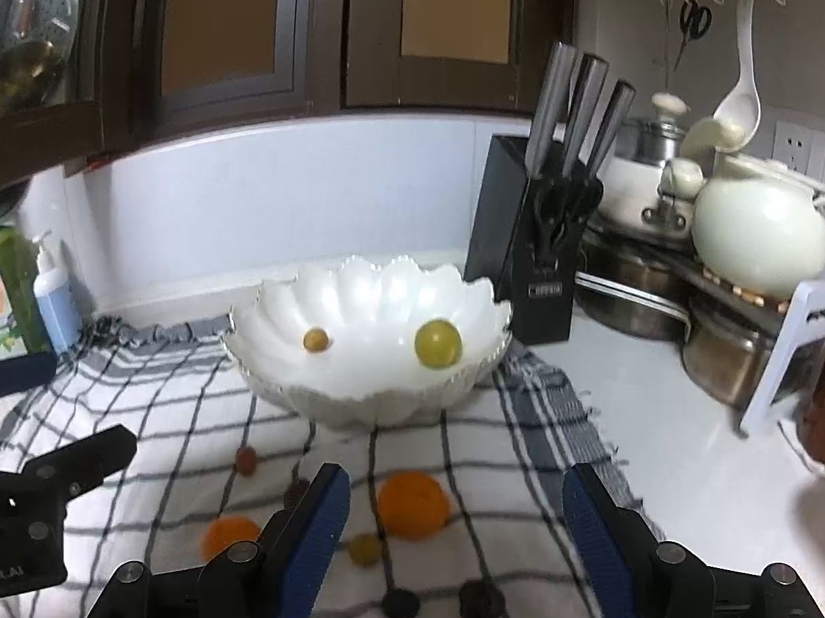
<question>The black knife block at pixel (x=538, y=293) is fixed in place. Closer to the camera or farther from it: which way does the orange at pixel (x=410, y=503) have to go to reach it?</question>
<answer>farther</answer>
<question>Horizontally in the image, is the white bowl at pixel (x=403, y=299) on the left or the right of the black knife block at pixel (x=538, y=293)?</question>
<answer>left</answer>
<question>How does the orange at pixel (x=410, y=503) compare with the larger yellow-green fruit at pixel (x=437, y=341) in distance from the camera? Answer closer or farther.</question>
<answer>closer</answer>
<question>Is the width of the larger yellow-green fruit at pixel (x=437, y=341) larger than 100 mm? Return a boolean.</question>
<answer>false</answer>
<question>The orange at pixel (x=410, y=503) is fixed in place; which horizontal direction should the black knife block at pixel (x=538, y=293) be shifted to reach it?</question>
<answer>left</answer>
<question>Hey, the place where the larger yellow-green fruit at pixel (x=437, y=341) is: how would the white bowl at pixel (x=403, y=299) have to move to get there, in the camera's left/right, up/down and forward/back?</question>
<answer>right: 45 mm, down: 55 mm, back: 97 mm</answer>
